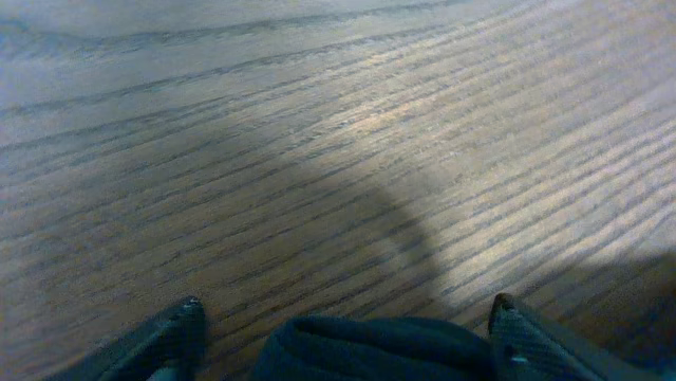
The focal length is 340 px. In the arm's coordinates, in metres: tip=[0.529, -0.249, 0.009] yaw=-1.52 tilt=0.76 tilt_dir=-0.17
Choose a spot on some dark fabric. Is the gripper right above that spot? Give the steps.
Dark fabric: at (322, 348)
Going straight down, the gripper lands at: (329, 309)
Error right in the image ≈ -0.004 m
Error up in the image ≈ -0.010 m
Image right, in the arm's axes = (cos(yaw), sin(yaw)) = (cos(-1.52), sin(-1.52)) = (0.051, -0.999)
Image up, in the arm's axes = (-sin(yaw), cos(yaw)) = (0.999, 0.051)
Move = error right · image right + error up · image up = -0.004 · (0.051, -0.999) + (-0.010) · (0.999, 0.051) = (-0.010, 0.003) m
New position = tip + move = (0.529, -0.249) + (-0.010, 0.003) = (0.519, -0.246) m
Distance to move = √((-0.010)² + 0.003²) = 0.010 m
Lined up (within 0.02 m)? 0.010 < 0.02, so yes
